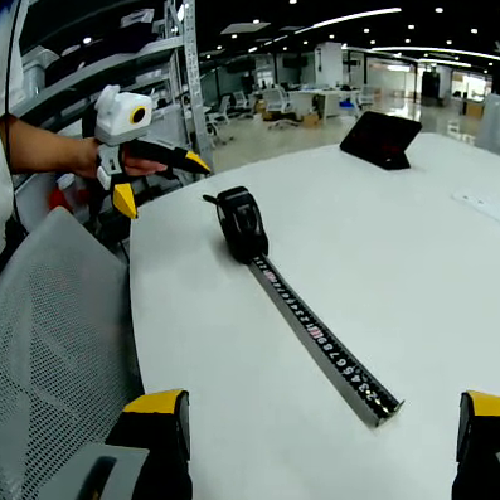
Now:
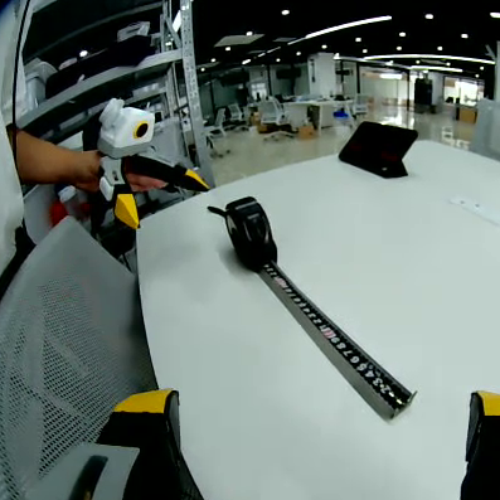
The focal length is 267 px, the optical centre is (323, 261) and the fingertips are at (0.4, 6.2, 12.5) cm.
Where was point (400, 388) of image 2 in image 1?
[387, 396]
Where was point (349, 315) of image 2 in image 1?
[338, 314]
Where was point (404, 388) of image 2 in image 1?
[391, 396]
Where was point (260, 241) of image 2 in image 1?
[250, 232]
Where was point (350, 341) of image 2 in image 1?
[338, 343]
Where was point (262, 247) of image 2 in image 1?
[253, 239]
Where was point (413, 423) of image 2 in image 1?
[400, 433]
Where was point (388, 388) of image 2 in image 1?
[374, 395]
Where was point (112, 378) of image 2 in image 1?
[99, 372]
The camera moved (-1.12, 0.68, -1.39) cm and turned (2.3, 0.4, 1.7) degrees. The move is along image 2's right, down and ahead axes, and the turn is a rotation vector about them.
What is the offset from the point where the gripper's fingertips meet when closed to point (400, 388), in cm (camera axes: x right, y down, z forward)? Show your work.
Same point in image 1: (387, 396)
Lens distortion: large, but it has little effect on this depth
Without the rotation = (387, 396) rotated by (-2.3, -0.4, -1.7) degrees = (391, 408)
Parallax in y = 408 - 388 = 20 px
Pixels from centre = 408 - 261 = 147 px
Depth = (focal length · move down - pixels from centre · move ahead) / parallax = (267 · 0.68 - 147 · (-1.39)) / 20 = (181.56 - (-204.33)) / 20 = 385.89 / 20 = 19.3 cm
Right of the camera ≈ 6.2 cm
Down from the camera ≈ 10.3 cm
Offset = (right, down, depth) - fingertips = (6.2, 10.3, 19.3) - (0.4, 6.2, 12.5) = (5.8, 4.1, 6.8) cm
Between the fingers? no
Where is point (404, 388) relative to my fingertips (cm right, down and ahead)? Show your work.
Same point in image 1: (391, 396)
Lens distortion: large, but it has little effect on this depth
Without the rotation = (391, 396) rotated by (-2.3, -0.4, -1.7) degrees = (395, 407)
Parallax in y = 407 - 388 = 19 px
Pixels from centre = 407 - 261 = 146 px
Depth = (focal length · move down - pixels from centre · move ahead) / parallax = (267 · 0.68 - 146 · (-1.39)) / 19 = (181.56 - (-202.94)) / 19 = 384.5 / 19 = 20.2 cm
Right of the camera ≈ 6.9 cm
Down from the camera ≈ 10.8 cm
Offset = (right, down, depth) - fingertips = (6.9, 10.8, 20.2) - (0.4, 6.2, 12.5) = (6.5, 4.6, 7.7) cm
Between the fingers? no
